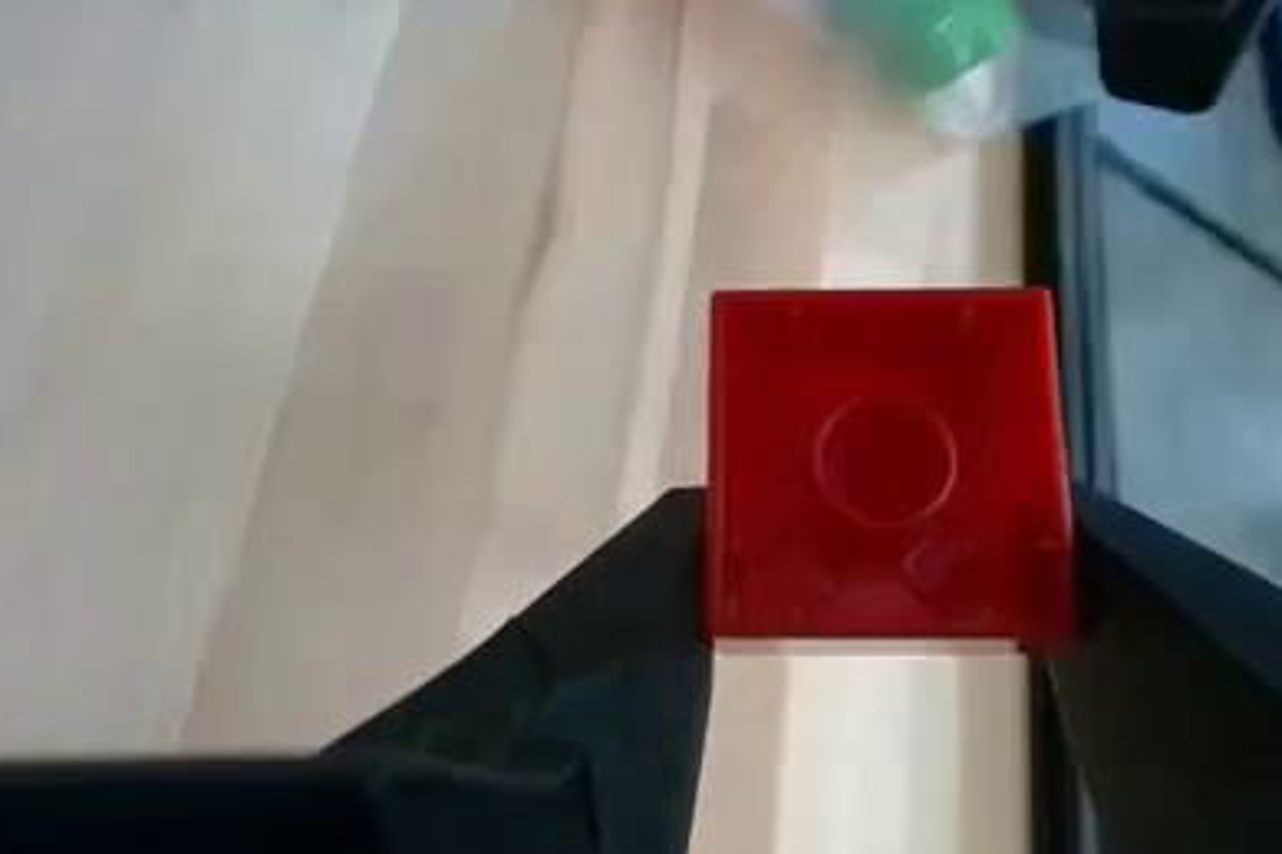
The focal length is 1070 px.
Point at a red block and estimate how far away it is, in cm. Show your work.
Position in the image: (888, 466)
Opposite edges: (710, 468), (1062, 468)
Size in pixels = 1062 − 710 = 352 px
Physical size ≈ 3.1 cm
Distance = focal length × physical size / size in pixels = 1070 × 3.1 / 352 = 9.4 cm
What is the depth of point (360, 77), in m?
0.261
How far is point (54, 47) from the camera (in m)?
0.220
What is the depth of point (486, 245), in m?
0.269
